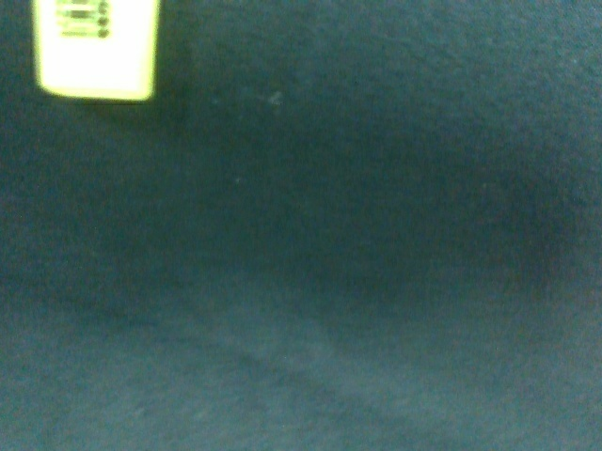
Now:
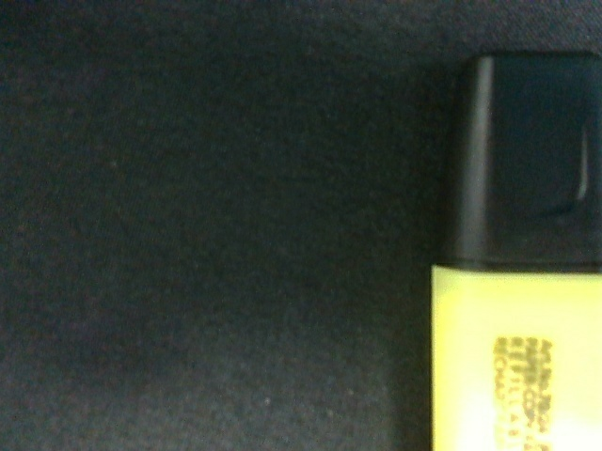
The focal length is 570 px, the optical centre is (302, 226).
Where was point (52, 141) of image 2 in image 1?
out of view
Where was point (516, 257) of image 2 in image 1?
out of view
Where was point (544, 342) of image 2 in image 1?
out of view
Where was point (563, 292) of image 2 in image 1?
out of view
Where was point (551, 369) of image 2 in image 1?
out of view
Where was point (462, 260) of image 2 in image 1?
out of view
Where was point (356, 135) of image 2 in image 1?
out of view
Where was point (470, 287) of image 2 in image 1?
out of view
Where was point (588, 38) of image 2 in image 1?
out of view
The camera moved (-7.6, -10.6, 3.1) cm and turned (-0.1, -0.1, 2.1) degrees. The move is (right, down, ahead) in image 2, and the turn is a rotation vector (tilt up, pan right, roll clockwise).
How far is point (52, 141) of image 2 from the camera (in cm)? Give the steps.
In image 1: out of view, so can't triangulate
Depth ~ 9.8 cm
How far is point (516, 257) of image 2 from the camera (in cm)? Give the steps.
In image 1: out of view, so can't triangulate
Depth ~ 8.0 cm
